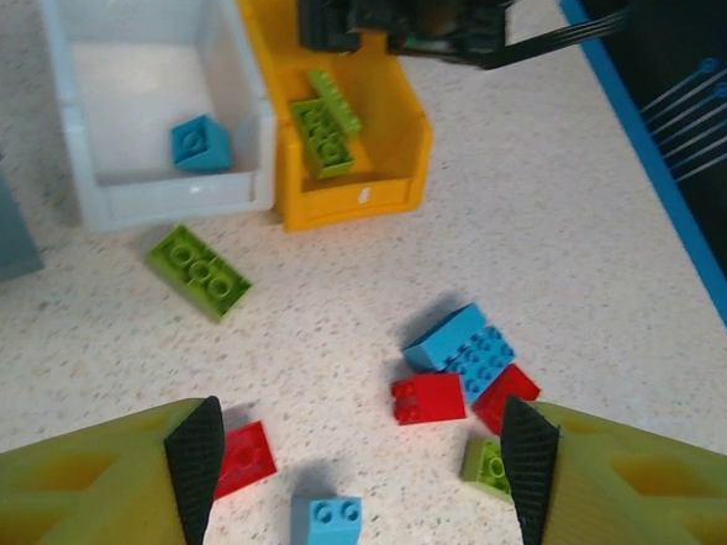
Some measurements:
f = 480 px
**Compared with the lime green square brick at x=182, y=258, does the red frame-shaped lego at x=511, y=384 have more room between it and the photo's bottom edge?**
no

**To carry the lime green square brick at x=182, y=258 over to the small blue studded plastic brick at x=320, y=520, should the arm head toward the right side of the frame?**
yes

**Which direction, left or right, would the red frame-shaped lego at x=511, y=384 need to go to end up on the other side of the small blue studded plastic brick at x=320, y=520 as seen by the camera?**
left

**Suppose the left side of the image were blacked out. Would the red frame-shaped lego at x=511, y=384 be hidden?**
no

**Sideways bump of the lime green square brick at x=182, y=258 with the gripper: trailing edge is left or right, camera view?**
right

